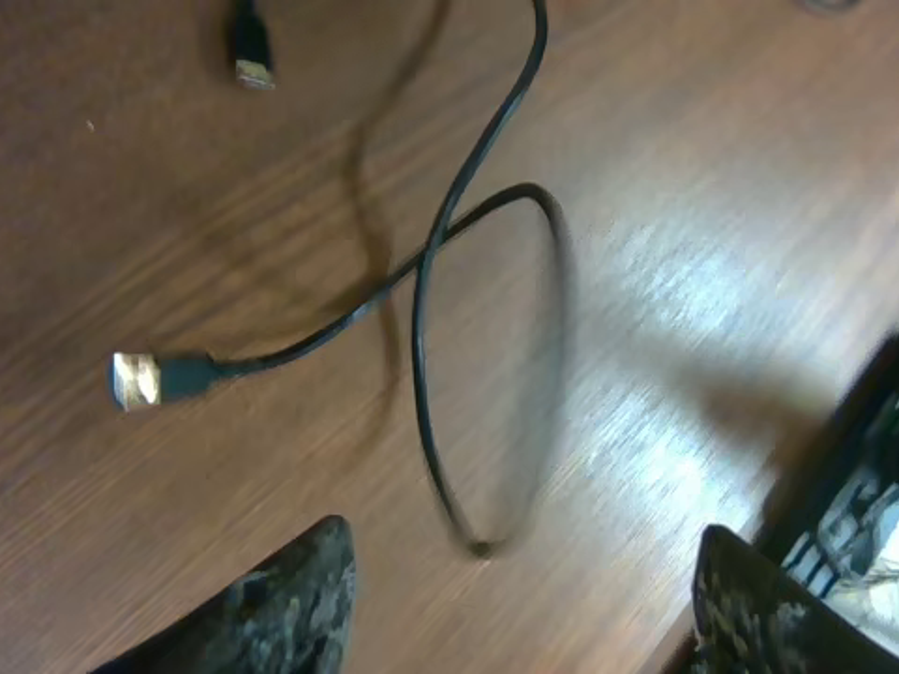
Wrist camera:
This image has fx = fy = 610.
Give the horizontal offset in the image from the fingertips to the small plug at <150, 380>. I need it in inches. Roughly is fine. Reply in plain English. The off-center distance of the small plug at <150, 380> from the gripper centerline is 6 in left.
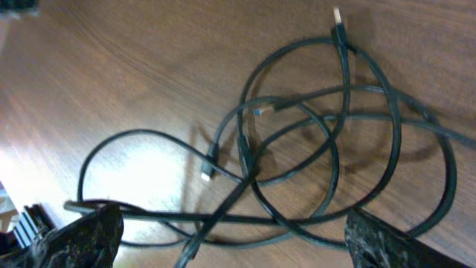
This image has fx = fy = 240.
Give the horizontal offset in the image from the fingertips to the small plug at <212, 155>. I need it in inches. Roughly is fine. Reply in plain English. The off-center distance of the small plug at <212, 155> from the gripper centerline is 1 in left.
